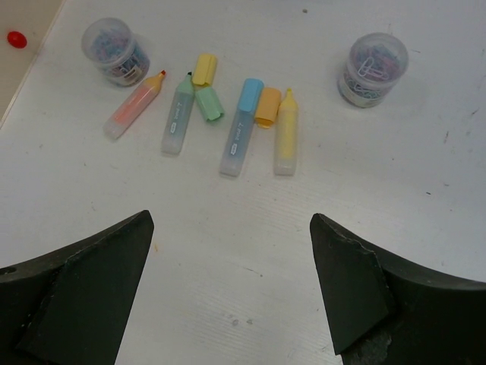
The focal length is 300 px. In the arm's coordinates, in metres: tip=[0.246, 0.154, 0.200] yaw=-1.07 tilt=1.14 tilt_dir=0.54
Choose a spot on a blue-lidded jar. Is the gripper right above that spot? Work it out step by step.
Blue-lidded jar: at (110, 45)
Going straight down, the gripper lands at: (254, 242)
Error right in the picture ≈ -0.160 m
Error up in the picture ≈ 0.219 m
Picture right, in the arm's axes = (cos(yaw), sin(yaw)) = (cos(-1.07), sin(-1.07)) = (0.480, -0.877)
Picture up, in the arm's axes = (-sin(yaw), cos(yaw)) = (0.877, 0.480)
Move = error right × picture right + error up × picture up = -0.160 × (0.480, -0.877) + 0.219 × (0.877, 0.480) = (0.115, 0.245) m
New position = tip + move = (0.246, 0.154) + (0.115, 0.245) = (0.361, 0.399) m
Length of the move = √(0.115² + 0.245²) = 0.271 m
Lined up (within 0.02 m)? 0.271 ≥ 0.02, so no
